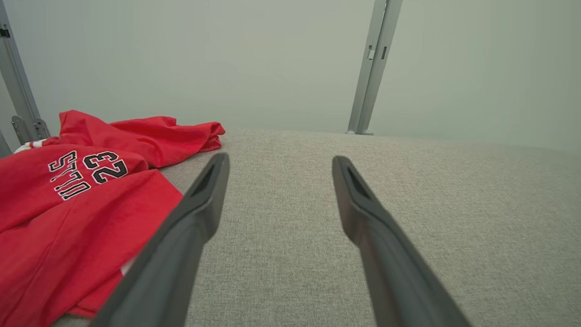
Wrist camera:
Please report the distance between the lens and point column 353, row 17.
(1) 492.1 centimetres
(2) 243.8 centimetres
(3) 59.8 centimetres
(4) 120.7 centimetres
3
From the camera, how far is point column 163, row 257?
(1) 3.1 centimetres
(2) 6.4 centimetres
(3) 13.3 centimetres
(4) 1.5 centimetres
2
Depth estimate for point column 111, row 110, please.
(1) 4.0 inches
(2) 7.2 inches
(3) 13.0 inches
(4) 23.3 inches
4
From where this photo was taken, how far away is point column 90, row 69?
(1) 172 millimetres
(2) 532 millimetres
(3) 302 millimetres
2
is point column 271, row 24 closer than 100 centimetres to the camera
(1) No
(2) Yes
2
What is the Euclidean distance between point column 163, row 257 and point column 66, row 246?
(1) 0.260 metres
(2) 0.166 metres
2
